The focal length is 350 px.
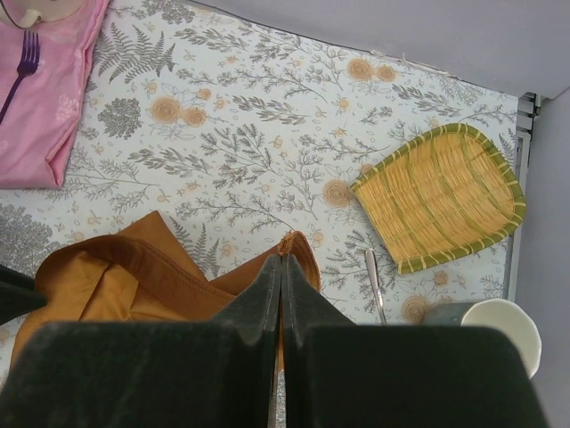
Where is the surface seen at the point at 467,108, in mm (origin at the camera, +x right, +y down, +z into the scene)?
(276, -166, 526)

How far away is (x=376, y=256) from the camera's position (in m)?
0.46

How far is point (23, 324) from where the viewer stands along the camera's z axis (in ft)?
1.27

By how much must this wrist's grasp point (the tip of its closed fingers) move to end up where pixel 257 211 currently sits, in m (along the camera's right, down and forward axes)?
(-0.034, -0.027, 0.306)

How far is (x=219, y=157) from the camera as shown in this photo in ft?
1.54

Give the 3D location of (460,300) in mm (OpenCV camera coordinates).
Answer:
(227, 108, 451)

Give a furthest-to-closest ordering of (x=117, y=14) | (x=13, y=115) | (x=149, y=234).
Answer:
(x=117, y=14) → (x=13, y=115) → (x=149, y=234)

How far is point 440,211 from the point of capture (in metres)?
0.47

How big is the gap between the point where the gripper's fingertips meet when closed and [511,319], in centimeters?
30.8

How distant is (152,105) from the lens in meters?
0.48

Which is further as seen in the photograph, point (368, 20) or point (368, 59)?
point (368, 59)

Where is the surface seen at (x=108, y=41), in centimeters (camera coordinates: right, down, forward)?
(-25.6, -25.4, 49.9)

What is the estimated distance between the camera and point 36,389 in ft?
0.10

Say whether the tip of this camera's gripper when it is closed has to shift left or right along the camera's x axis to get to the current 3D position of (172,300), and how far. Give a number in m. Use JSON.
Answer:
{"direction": "left", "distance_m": 0.121}

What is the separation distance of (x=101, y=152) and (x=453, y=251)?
0.47 metres

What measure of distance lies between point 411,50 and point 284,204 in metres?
0.31

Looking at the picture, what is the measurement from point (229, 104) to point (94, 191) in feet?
0.69

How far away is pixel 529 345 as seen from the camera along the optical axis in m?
0.34

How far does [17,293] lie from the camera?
1.168ft

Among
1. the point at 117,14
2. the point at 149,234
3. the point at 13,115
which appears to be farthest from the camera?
the point at 117,14

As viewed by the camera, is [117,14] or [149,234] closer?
[149,234]

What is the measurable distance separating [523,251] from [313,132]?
346 millimetres

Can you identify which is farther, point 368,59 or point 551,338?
point 368,59

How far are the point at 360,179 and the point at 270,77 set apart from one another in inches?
8.07

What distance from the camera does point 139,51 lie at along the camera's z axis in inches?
19.68

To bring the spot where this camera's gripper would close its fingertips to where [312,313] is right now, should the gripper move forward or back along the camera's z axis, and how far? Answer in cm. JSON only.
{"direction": "back", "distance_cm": 6.4}

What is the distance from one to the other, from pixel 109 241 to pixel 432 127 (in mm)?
458
